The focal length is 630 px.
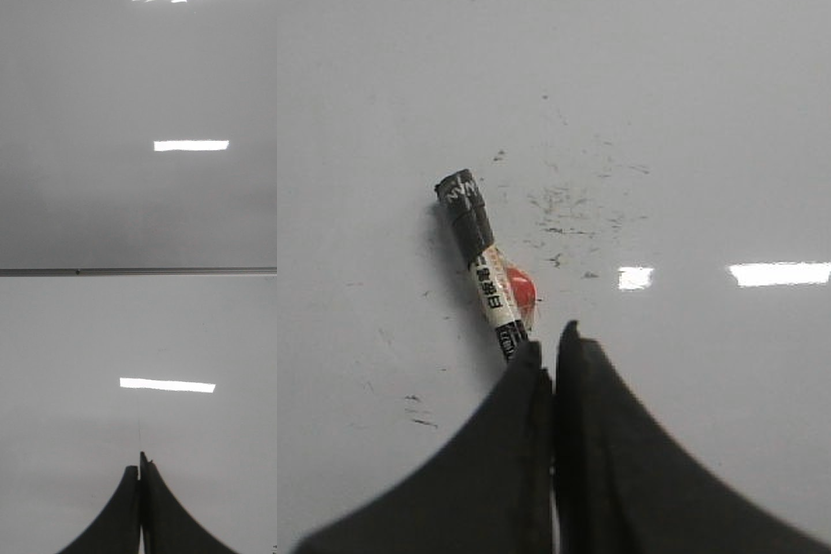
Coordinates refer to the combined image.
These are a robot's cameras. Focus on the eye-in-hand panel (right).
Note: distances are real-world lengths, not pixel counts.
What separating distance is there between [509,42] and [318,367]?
20.2 cm

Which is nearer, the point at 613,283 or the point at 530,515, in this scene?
the point at 530,515

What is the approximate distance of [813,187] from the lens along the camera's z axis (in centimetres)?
33.5

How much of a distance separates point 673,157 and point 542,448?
0.266 m

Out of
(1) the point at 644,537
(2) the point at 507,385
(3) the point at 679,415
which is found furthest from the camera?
(3) the point at 679,415

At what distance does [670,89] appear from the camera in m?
0.340

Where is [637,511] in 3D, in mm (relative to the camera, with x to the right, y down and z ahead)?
(9, 25, 68)

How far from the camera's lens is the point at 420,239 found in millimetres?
338

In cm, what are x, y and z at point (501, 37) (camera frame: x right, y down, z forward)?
(-2.9, -13.3, 34.4)

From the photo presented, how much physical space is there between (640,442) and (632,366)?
249 millimetres

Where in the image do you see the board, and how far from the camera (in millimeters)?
(793, 115), 338 millimeters

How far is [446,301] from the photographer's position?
33.6 cm

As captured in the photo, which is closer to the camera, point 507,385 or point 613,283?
point 507,385

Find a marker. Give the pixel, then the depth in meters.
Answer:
(487, 262), 0.311 meters

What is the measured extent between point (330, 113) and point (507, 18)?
0.360 ft

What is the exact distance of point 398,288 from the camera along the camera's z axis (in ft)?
1.104

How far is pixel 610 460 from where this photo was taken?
0.264ft

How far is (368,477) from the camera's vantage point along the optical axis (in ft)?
1.088

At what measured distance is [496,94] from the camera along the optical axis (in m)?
0.342
